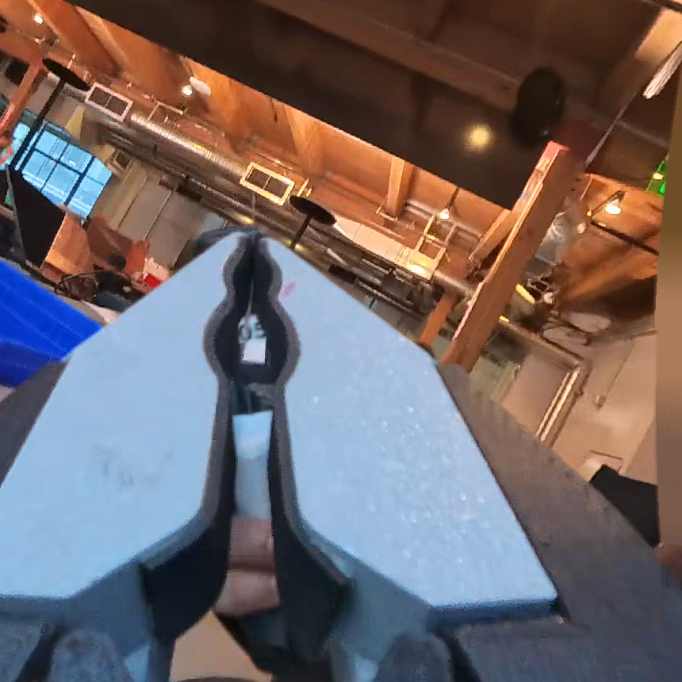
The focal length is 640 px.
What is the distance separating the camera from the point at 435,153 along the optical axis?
14.754ft

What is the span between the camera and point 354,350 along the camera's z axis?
9.9 cm

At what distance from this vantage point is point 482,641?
65 millimetres

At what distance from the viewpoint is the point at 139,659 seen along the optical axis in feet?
0.241
